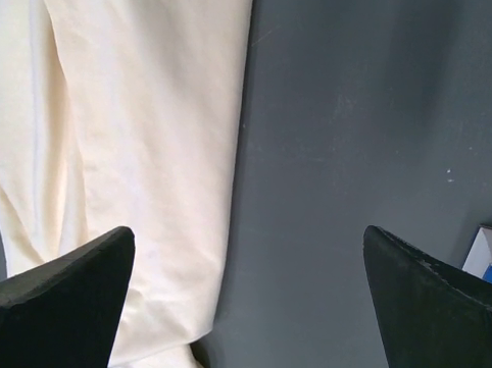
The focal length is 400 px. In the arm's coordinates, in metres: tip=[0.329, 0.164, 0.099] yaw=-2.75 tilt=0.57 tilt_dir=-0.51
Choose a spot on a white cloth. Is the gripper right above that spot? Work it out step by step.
White cloth: at (100, 41)
Where the gripper would land: (307, 156)
Gap right in the picture ≈ -0.114 m
Gap up in the picture ≈ 0.058 m
Picture right, in the arm's axes = (cos(yaw), sin(yaw)) = (cos(-2.75), sin(-2.75)) = (-0.924, -0.382)
Picture up, in the arm's axes = (-sin(yaw), cos(yaw)) = (0.382, -0.924)
Move = gap right × picture right + gap up × picture up = -0.114 × (-0.924, -0.382) + 0.058 × (0.382, -0.924) = (0.127, -0.010) m
Target = tip + move = (0.329, 0.164) + (0.127, -0.010) = (0.456, 0.154) m
Length of the move = √(0.127² + (-0.010)²) = 0.127 m
Lined up (within 0.02 m)? 0.127 ≥ 0.02, so no
